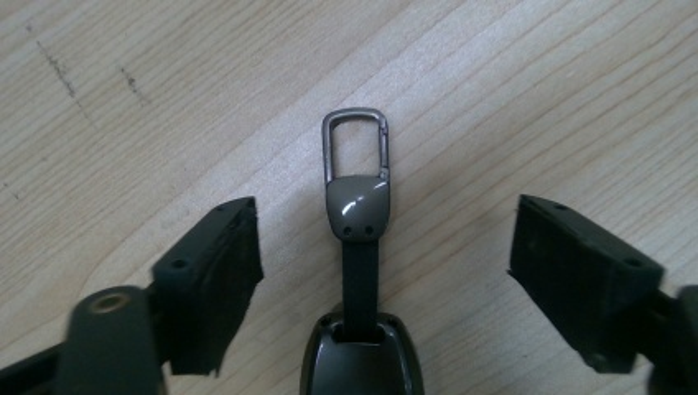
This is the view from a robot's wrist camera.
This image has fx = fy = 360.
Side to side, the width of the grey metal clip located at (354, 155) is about 0.021 m.
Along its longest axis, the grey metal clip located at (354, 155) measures 0.043 m.
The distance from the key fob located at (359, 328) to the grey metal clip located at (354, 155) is 0.055 m.
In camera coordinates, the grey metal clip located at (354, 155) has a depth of 0.121 m.
